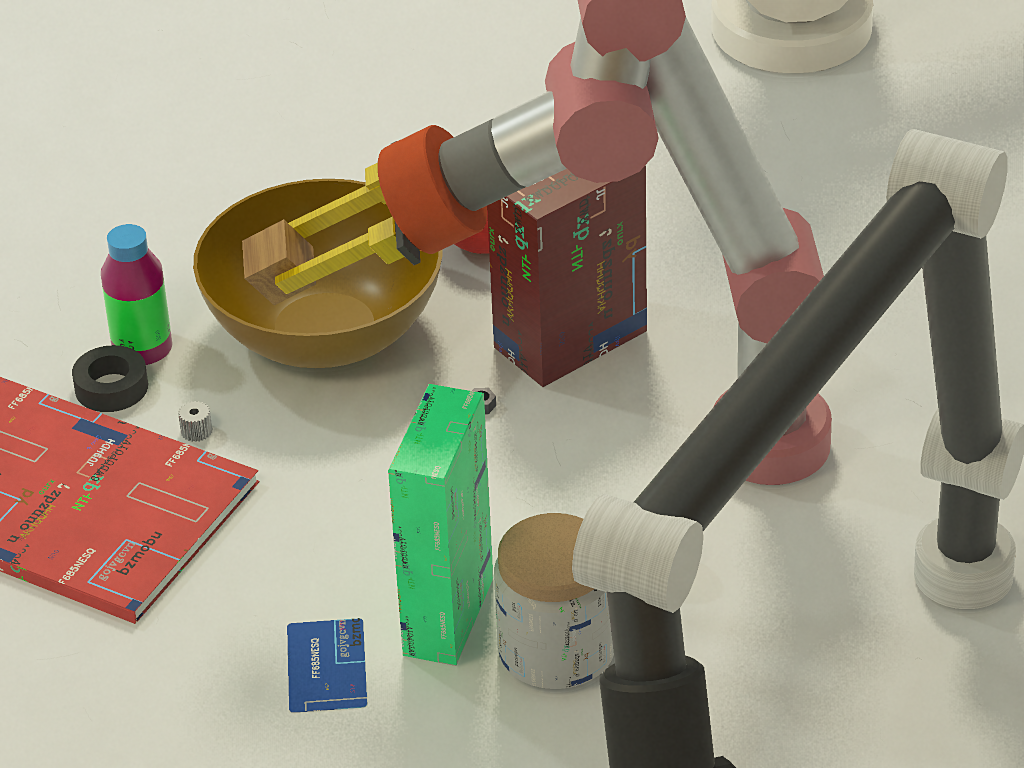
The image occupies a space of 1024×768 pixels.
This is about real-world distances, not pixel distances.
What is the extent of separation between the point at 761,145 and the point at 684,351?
0.890ft

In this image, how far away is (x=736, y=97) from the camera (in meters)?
2.739

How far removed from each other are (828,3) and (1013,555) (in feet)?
2.106

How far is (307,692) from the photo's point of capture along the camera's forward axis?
223.2cm

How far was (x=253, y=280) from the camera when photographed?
7.318 feet

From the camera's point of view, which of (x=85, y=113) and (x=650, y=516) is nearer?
(x=650, y=516)

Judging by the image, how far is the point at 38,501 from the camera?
237.1 cm

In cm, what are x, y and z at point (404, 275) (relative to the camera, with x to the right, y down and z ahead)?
(-8.5, -8.5, 253.4)

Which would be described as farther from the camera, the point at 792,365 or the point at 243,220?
the point at 243,220

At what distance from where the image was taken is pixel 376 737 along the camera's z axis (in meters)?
2.200

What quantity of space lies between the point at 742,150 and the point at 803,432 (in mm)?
261

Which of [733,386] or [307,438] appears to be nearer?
[733,386]

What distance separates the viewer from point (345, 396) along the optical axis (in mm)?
2466

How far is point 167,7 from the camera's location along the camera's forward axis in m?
2.868

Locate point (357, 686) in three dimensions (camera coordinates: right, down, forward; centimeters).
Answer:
(-10.7, 21.0, 223.5)

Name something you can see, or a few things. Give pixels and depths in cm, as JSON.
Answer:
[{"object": "bowl", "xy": [325, 311], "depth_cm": 253.7}]

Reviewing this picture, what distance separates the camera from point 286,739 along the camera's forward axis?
7.221 feet

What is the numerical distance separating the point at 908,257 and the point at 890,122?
2.682 ft
